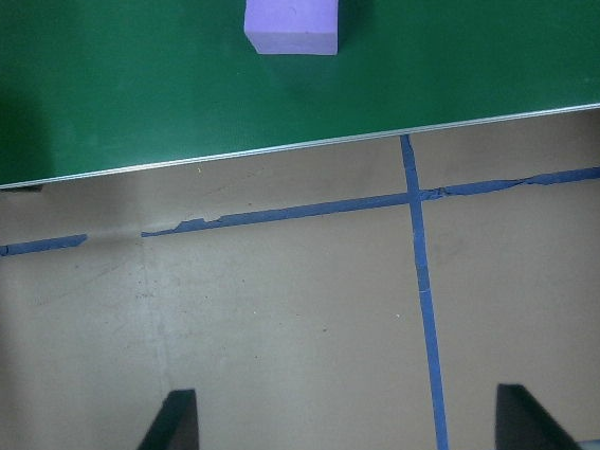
Estimate the camera's range to the spot at (494, 166). Round it. 17 inches.
Estimate the camera's range to the spot at (201, 214). Round it. 18 inches.
Estimate the camera's range to the spot at (573, 14). Round it. 14 inches.
